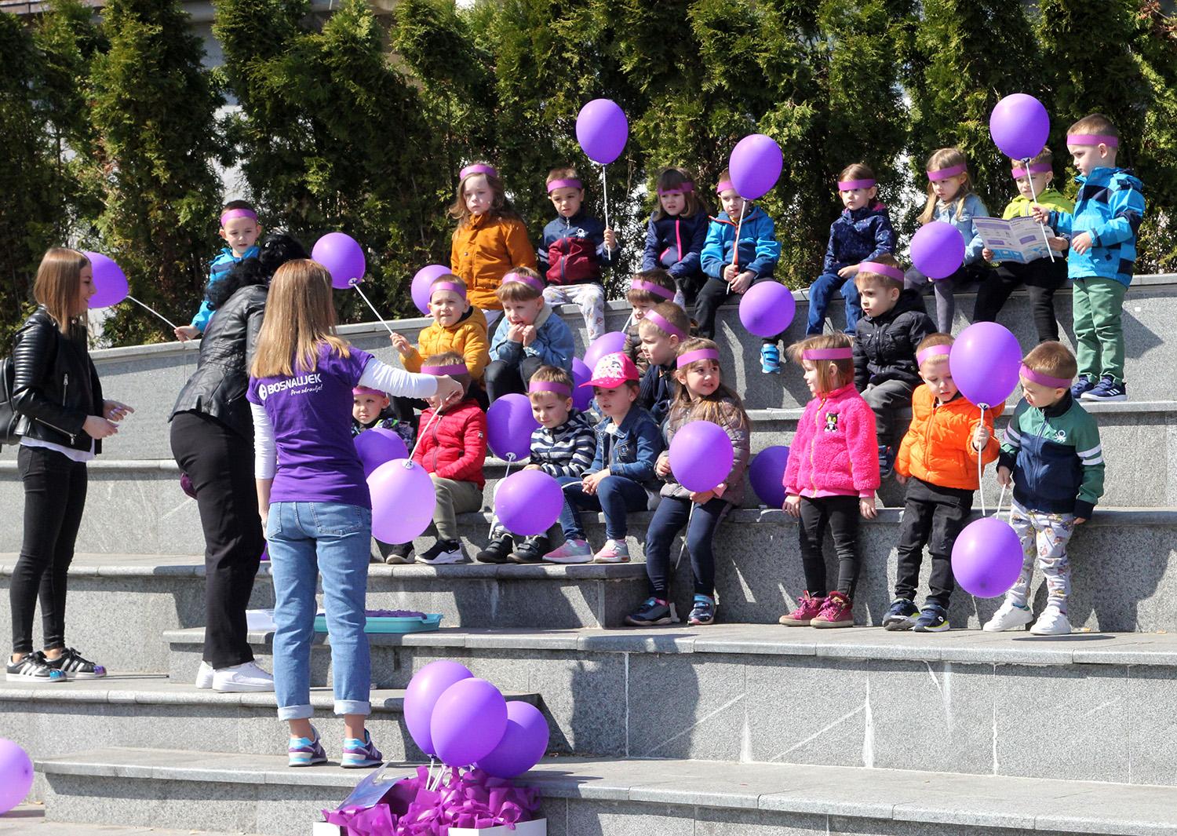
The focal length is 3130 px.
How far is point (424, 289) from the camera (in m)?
17.75
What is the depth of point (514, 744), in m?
10.55
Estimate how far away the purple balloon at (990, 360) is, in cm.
1177.3
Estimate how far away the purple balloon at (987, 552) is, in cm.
1118.0
